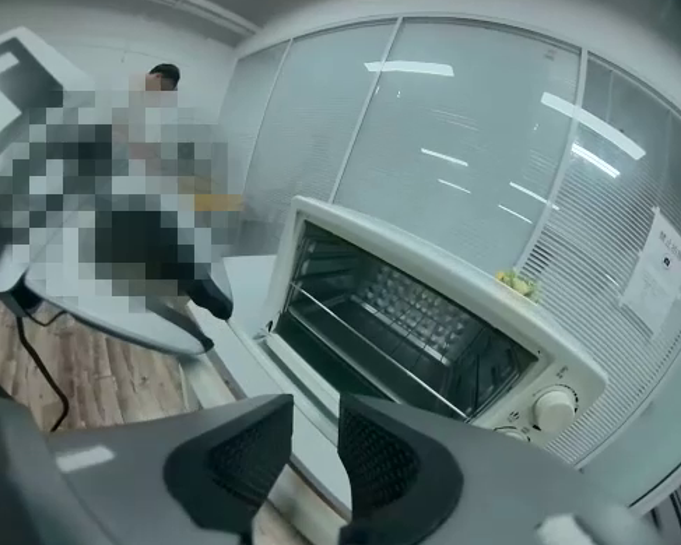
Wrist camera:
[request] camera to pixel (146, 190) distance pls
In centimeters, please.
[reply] Roughly 9.0 centimeters
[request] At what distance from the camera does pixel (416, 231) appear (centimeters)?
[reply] Roughly 108.4 centimeters
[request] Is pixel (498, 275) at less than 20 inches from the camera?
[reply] Nope
